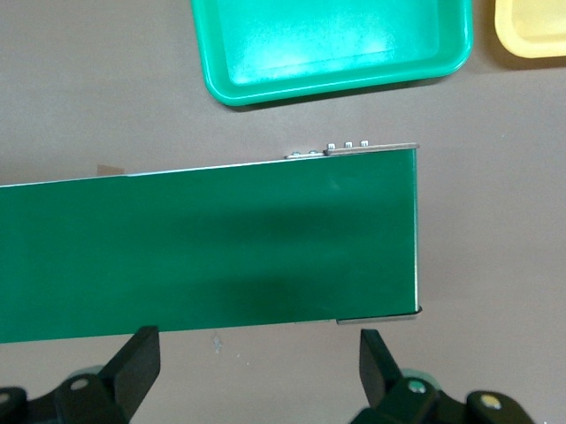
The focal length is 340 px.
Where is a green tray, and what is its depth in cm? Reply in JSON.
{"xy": [266, 49], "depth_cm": 34.0}
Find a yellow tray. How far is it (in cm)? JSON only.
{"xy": [529, 26], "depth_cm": 33.0}
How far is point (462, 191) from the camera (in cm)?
36.2
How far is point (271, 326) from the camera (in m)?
0.39
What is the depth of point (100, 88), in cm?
35.0
